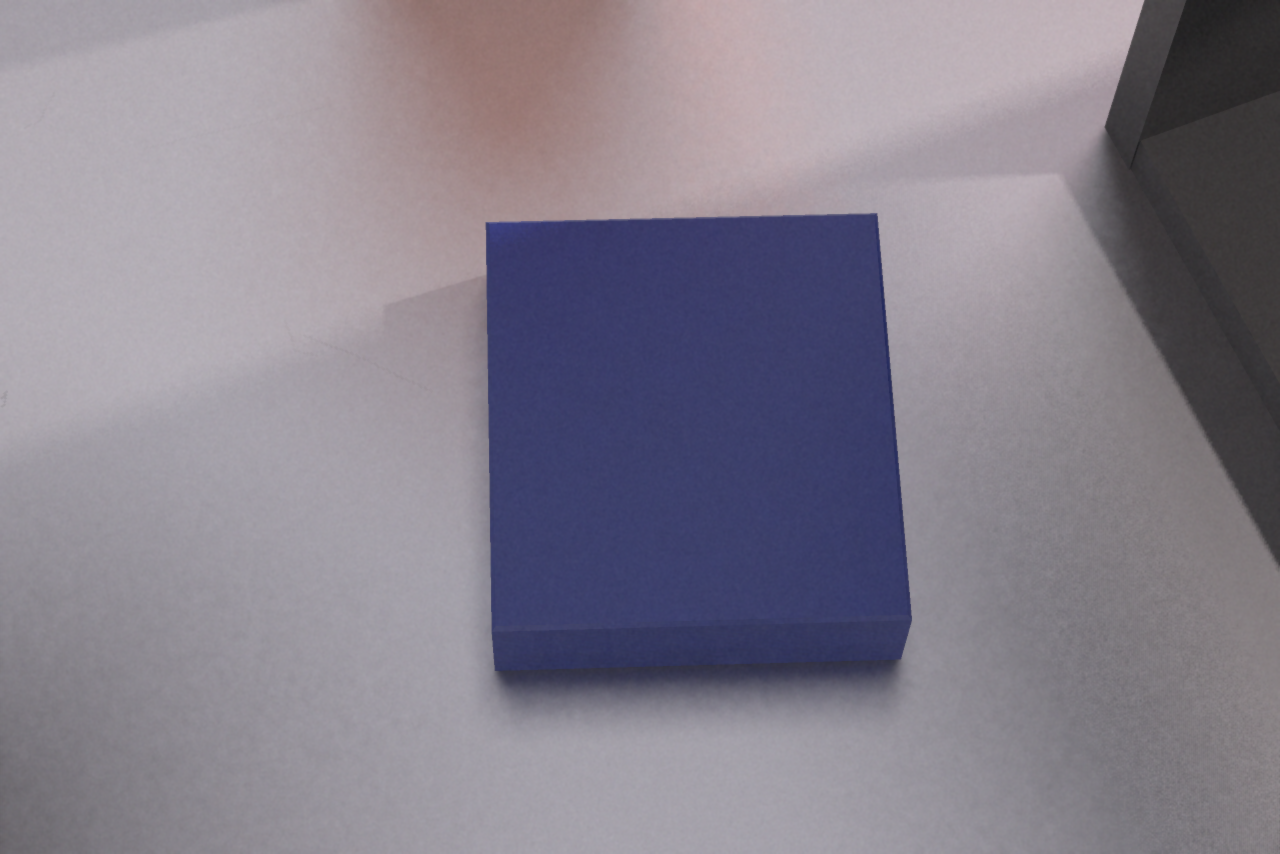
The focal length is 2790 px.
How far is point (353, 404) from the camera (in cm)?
56.3
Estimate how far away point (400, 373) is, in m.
0.566
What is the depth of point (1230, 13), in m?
0.546
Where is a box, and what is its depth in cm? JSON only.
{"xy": [692, 443], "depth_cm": 53.6}
